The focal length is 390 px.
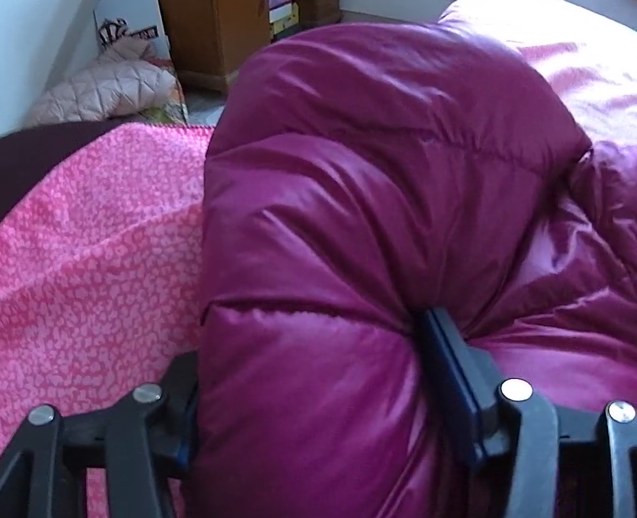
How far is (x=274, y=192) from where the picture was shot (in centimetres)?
9.6

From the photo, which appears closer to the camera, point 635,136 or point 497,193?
point 497,193

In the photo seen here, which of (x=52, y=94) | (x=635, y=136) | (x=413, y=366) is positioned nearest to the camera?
(x=413, y=366)

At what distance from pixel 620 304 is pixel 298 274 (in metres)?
0.120

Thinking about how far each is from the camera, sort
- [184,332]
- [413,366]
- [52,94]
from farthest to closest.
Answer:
1. [52,94]
2. [184,332]
3. [413,366]

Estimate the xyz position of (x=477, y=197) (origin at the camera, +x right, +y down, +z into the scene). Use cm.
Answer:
(4.9, -1.8, 11.0)

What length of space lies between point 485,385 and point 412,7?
7.141ft

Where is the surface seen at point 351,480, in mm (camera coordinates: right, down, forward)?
(7, 50, 75)

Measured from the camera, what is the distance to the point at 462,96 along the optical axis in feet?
0.358

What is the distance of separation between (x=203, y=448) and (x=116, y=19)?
1604 mm

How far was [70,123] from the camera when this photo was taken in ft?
0.829

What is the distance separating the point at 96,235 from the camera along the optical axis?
180mm

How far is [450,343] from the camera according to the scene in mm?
93

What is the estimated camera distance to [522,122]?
11.4 cm

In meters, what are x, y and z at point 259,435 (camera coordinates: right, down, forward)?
(-0.013, 0.038, 0.076)

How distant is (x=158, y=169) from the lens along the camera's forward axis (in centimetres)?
21.0

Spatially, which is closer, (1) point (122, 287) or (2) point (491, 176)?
(2) point (491, 176)

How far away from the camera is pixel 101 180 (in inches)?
7.99

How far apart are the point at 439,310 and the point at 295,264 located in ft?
0.148

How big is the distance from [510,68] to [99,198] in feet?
0.716

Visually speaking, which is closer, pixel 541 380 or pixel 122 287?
pixel 541 380

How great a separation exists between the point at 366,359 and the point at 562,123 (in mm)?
117

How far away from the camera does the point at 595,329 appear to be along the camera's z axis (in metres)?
0.110
